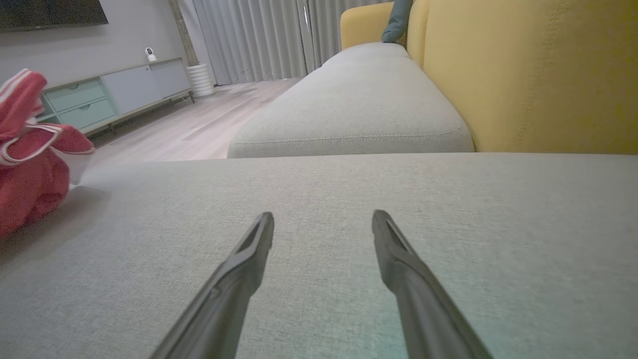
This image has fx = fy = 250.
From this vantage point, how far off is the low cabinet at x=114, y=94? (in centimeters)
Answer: 202 centimeters
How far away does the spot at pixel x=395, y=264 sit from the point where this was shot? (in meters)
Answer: 0.08 meters
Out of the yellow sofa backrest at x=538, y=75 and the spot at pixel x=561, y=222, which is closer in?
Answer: The spot at pixel x=561, y=222
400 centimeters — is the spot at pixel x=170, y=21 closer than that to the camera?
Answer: Yes
